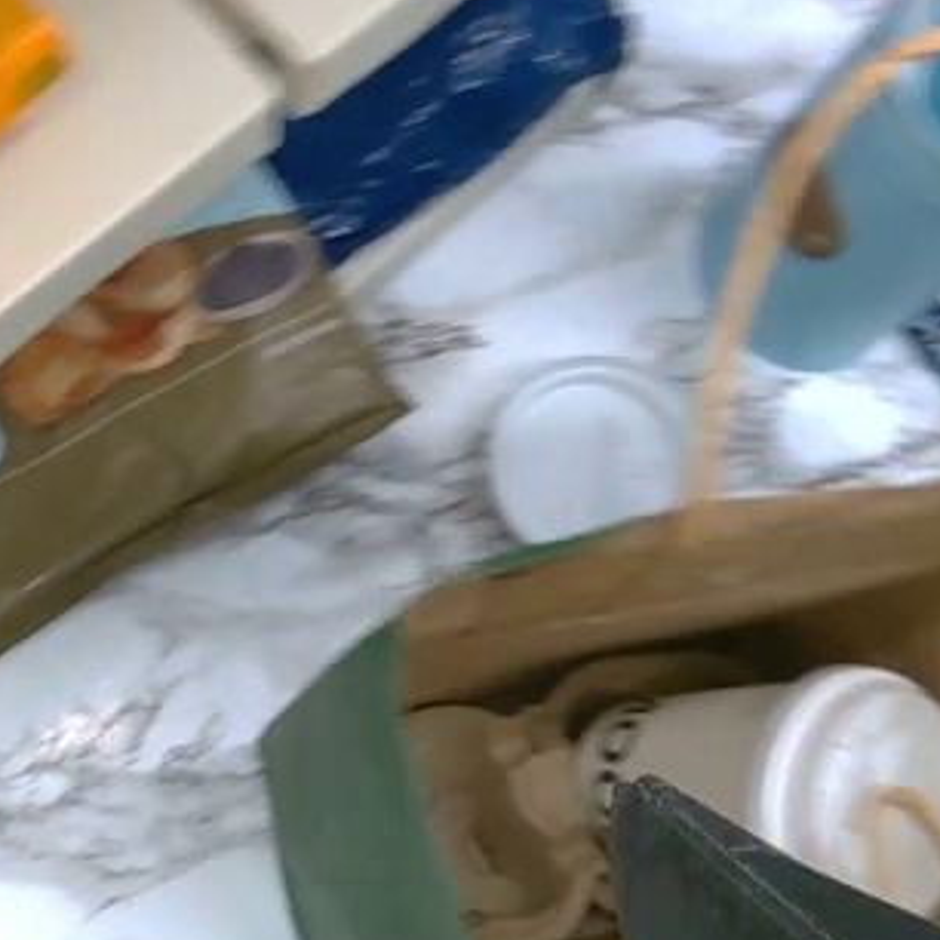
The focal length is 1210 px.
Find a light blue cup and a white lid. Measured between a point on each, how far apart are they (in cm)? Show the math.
Light blue cup: at (929, 210), depth ~ 43.5 cm
White lid: at (588, 446), depth ~ 52.1 cm
Offset in the image plane ~ 12.8 cm
Depth offset = 52.1 - 43.5 = 8.6 cm
Total distance = sqrt(offset in the image plane**2 + depth offset**2) = sqrt(12.8**2 + 8.6**2) = 15.4 cm
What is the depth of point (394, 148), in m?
0.48
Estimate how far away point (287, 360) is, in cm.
46.3
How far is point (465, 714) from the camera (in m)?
0.48
